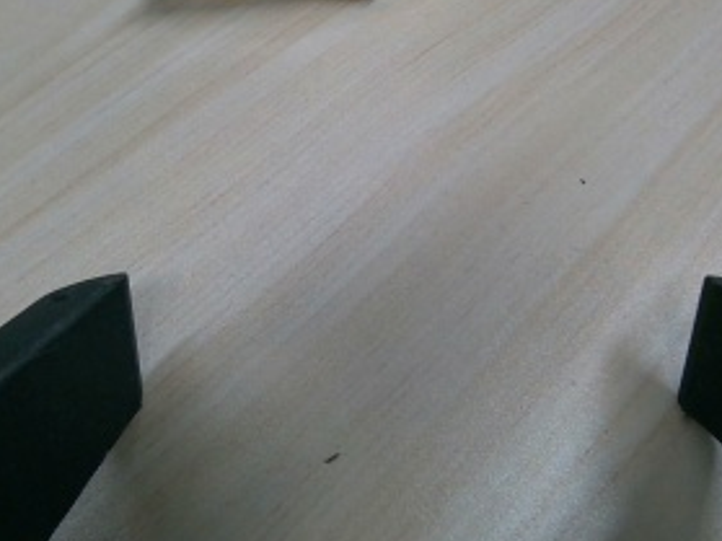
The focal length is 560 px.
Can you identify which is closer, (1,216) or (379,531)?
(379,531)

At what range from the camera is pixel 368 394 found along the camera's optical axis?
98mm

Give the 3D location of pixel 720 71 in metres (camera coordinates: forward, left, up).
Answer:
(0.131, -0.085, 0.047)

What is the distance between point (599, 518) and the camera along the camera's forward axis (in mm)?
90

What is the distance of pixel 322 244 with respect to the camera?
0.362ft

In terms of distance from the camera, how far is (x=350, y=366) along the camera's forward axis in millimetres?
100

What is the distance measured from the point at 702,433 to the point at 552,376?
0.085ft

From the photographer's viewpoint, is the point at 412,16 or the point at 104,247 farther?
the point at 412,16

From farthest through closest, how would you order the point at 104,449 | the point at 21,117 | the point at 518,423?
the point at 21,117, the point at 518,423, the point at 104,449

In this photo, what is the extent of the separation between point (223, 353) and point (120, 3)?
0.098m

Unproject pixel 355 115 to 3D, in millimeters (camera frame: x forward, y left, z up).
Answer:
(124, 1, 35)

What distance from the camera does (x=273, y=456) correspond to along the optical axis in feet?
0.306

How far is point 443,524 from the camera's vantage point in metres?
0.089

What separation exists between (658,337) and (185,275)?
0.089 meters

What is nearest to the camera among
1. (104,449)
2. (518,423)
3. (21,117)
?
(104,449)

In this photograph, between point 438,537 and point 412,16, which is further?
point 412,16

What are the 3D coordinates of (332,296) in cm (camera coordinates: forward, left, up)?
(10.6, 0.5, -0.5)

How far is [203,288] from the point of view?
0.349 feet

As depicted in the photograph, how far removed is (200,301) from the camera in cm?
10.5

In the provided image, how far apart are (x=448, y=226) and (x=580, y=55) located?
5.9 cm

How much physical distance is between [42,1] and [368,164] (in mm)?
97

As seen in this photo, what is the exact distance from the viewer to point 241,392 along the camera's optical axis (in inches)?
3.85

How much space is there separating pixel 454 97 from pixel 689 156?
0.052 metres
